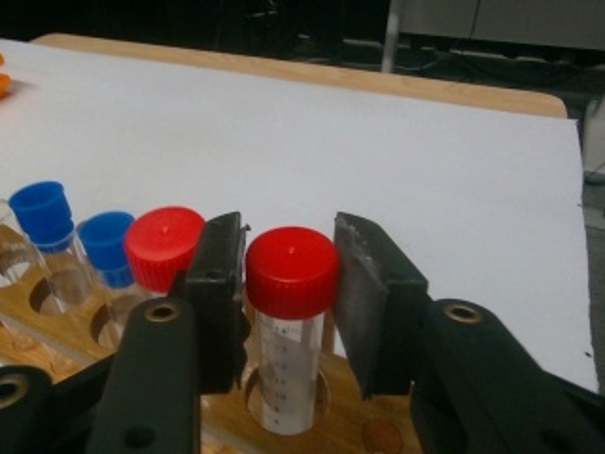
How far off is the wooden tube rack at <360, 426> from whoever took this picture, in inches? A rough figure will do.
about 4 inches
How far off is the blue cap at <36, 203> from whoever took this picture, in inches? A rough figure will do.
about 5 inches
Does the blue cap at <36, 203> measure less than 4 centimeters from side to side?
yes
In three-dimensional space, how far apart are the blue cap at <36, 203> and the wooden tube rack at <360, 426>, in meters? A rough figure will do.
about 0.11 meters
